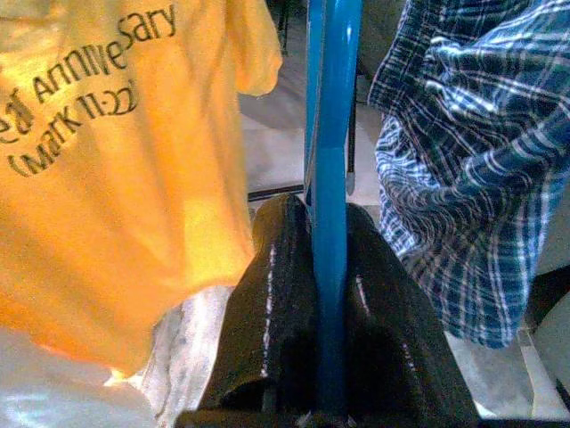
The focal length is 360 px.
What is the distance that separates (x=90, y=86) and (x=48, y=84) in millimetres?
32

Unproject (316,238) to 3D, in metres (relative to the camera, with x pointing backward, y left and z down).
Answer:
(-0.069, -0.006, 0.005)

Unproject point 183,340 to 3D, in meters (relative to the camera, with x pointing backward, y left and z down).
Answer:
(-0.761, 0.216, 0.276)

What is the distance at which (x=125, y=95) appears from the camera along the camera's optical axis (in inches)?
12.59

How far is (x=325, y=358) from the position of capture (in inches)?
2.55

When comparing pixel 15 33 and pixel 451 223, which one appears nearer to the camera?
pixel 15 33

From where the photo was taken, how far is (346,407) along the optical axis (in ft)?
0.207

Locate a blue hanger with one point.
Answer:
(332, 107)

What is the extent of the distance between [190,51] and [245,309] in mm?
335

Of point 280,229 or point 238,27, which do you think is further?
point 238,27

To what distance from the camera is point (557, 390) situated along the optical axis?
0.748 meters

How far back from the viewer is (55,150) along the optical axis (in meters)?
0.293

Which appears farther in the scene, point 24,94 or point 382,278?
point 24,94

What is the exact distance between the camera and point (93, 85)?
30.0cm

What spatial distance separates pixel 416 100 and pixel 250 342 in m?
0.364

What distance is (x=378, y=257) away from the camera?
6.9 centimetres

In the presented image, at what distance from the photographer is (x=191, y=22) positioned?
0.330 meters
